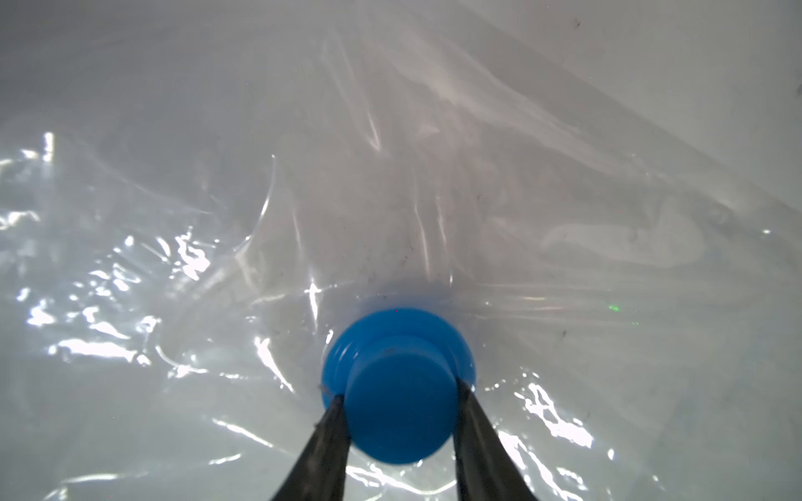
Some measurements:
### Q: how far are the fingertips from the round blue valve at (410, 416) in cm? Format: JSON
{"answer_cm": 1.4}

